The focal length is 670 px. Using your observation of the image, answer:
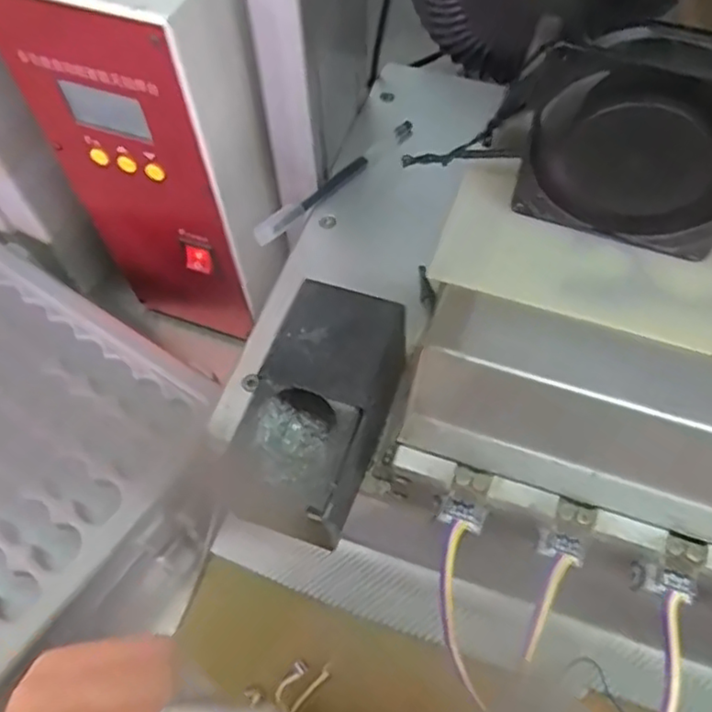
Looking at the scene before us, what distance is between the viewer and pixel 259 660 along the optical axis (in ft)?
1.384

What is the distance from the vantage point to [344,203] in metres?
0.449

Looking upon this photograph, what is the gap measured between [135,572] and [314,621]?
12.8cm

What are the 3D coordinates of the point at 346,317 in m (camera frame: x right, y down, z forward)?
(-0.005, -0.018, 0.326)

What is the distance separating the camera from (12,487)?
45.7 centimetres

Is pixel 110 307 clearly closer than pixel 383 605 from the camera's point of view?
No

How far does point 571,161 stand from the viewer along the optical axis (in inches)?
11.35

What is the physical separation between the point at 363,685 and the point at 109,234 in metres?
0.378

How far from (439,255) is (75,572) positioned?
0.293 meters

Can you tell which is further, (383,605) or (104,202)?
(104,202)

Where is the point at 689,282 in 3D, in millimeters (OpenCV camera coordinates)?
(152, -34, 306)

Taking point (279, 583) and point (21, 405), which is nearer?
point (279, 583)

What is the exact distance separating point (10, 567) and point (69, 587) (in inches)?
2.24

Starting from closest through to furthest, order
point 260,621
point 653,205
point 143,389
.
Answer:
point 653,205 → point 260,621 → point 143,389

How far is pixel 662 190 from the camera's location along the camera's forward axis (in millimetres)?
293

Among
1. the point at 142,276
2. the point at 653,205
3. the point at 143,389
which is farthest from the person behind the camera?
the point at 142,276

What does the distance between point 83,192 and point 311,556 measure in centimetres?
30.3

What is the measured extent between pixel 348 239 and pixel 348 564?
21.5 centimetres

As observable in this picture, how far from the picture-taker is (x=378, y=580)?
0.441 metres

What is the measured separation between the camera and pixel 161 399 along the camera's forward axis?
483 millimetres

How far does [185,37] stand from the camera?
0.331 metres

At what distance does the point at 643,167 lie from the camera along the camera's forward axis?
11.31 inches

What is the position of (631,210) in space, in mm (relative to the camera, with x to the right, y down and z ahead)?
(124, -66, 302)
